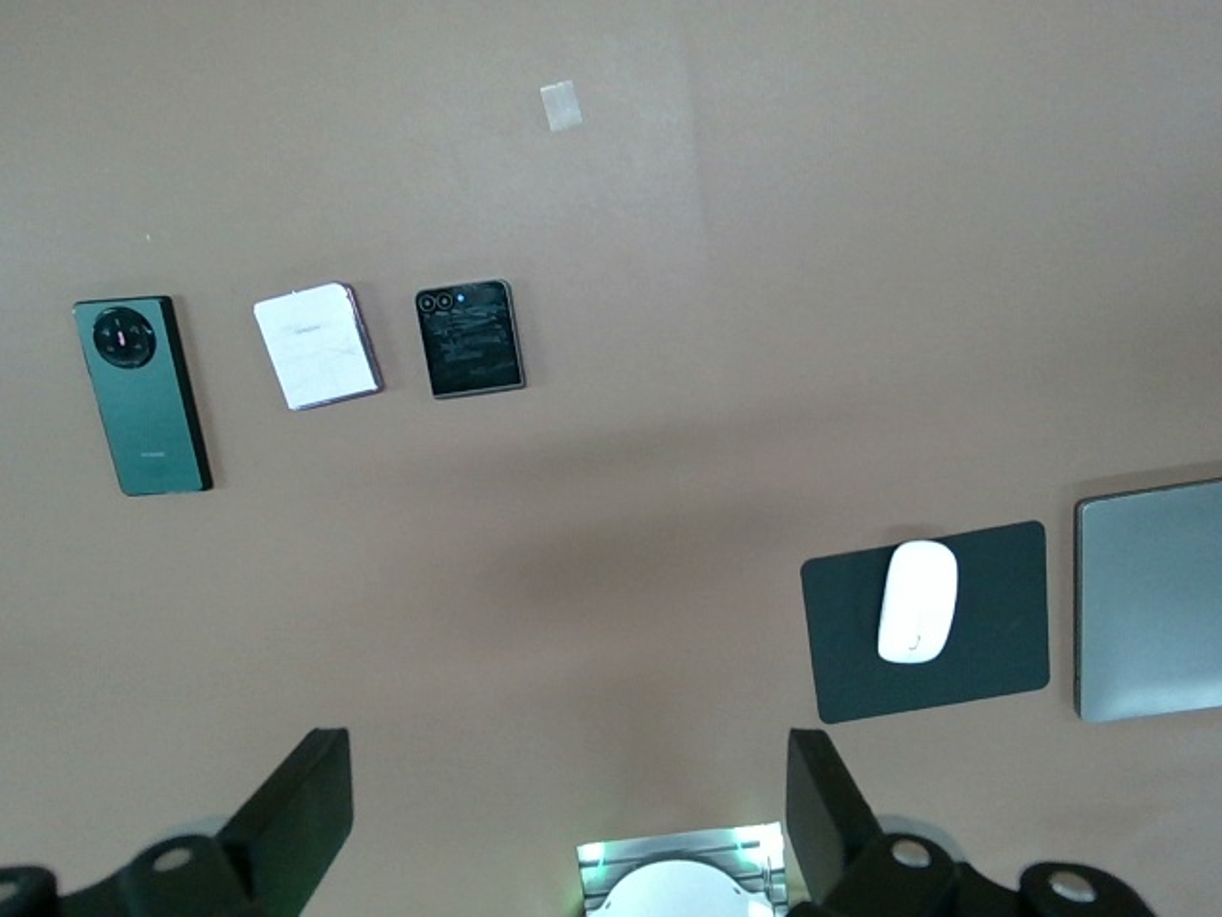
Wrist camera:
Question: How many inches is the white mouse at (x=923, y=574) from the camera along each axis? The axes are x forward, y left, z up; give signed x, y, z.
Answer: 24.0, -10.0, -3.5

